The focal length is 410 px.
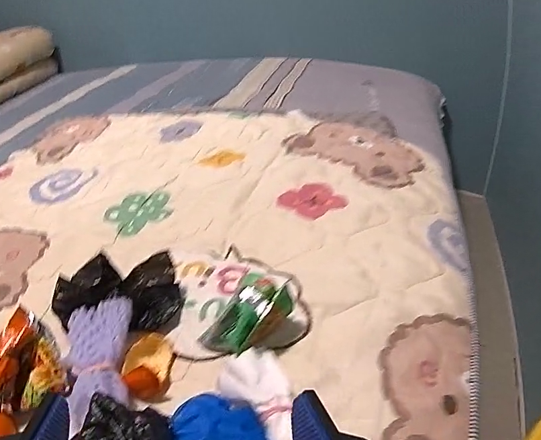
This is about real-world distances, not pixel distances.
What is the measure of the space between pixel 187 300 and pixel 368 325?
173 millimetres

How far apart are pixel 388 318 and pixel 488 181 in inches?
60.62

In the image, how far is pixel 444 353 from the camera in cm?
32.6

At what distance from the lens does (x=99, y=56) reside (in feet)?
6.067

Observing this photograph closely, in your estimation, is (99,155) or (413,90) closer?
(99,155)

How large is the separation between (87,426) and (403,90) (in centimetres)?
127.4

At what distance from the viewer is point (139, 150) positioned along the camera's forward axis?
0.693 meters

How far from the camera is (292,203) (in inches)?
20.59

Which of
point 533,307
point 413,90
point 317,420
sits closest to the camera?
point 317,420

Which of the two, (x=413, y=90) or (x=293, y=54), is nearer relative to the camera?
(x=413, y=90)

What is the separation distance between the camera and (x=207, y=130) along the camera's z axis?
2.395 ft

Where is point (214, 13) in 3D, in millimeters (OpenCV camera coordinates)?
(-194, -896, 1613)

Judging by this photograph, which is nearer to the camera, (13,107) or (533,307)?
(533,307)

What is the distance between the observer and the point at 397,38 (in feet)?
4.814

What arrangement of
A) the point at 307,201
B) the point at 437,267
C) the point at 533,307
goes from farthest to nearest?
the point at 533,307 > the point at 307,201 > the point at 437,267

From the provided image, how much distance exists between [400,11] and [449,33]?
0.203 metres

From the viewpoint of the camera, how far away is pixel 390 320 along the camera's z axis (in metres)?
0.355

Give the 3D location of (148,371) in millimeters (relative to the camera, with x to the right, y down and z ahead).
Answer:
(-92, 115, 289)

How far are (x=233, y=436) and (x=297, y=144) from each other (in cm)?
49.4

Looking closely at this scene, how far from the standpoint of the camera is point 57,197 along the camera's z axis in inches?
22.97

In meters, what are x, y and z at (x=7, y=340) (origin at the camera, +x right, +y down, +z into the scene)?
(-0.212, 0.093, 0.274)

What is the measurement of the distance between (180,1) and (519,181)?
58.88 inches

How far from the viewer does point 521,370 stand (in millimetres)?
883
